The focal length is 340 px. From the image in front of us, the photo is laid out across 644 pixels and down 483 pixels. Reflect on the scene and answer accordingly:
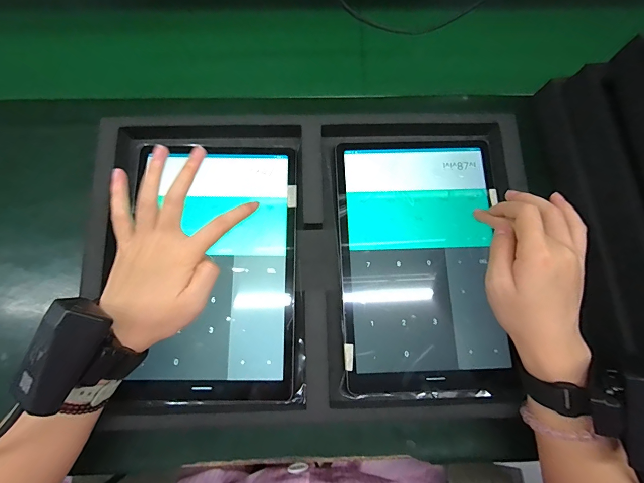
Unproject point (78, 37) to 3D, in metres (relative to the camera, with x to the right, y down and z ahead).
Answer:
(-0.300, -0.251, 0.416)

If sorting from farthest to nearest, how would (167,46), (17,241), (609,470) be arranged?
(167,46)
(17,241)
(609,470)

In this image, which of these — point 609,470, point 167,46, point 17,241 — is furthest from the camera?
point 167,46

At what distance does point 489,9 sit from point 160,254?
0.510 m

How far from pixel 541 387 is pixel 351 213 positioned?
0.218m

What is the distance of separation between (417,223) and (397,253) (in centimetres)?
3.7

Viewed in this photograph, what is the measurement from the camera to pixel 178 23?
0.437 m

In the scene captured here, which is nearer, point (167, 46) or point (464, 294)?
point (464, 294)

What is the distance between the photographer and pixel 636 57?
0.314 metres

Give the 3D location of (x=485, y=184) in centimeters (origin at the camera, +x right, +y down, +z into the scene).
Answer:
(17.2, -6.0, 36.8)

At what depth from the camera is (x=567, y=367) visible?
26.6cm

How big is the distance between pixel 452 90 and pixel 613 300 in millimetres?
286

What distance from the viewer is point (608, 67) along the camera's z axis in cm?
33.5

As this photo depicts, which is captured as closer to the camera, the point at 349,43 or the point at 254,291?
the point at 254,291

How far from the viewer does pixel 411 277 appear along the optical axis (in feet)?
1.133

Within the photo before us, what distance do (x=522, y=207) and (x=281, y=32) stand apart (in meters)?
0.363

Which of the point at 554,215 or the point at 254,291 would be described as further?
the point at 254,291

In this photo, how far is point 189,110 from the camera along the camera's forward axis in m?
0.386

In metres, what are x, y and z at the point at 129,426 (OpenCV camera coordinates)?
(-0.162, 0.156, 0.281)

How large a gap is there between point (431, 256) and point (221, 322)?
21.7 centimetres

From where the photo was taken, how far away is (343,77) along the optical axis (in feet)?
1.398

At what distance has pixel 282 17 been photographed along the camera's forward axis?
1.487 feet

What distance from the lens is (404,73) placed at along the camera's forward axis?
429mm
